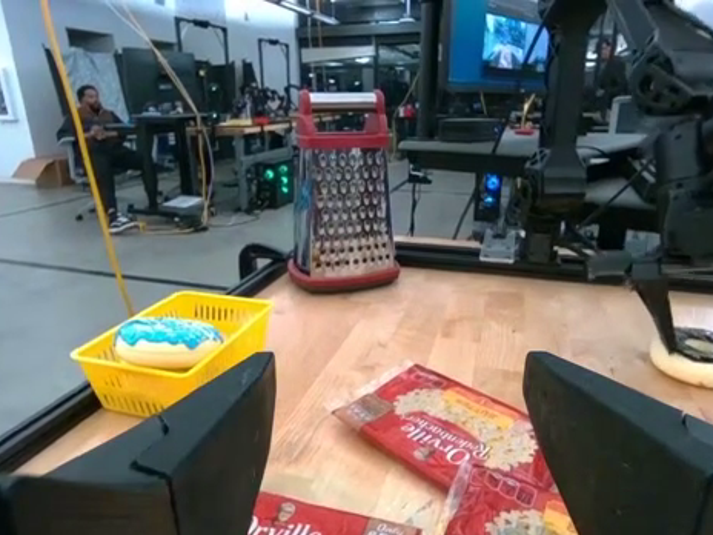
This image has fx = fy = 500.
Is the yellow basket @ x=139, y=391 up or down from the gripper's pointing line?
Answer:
Down
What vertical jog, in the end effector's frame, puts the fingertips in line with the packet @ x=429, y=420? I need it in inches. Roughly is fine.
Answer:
7 in down
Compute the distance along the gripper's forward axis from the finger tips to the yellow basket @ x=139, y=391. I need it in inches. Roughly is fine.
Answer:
9 in
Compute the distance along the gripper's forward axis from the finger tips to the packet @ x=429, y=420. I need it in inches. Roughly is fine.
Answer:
9 in
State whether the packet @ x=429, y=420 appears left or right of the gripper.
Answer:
Right
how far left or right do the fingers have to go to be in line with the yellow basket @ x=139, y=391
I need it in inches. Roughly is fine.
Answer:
7 in left
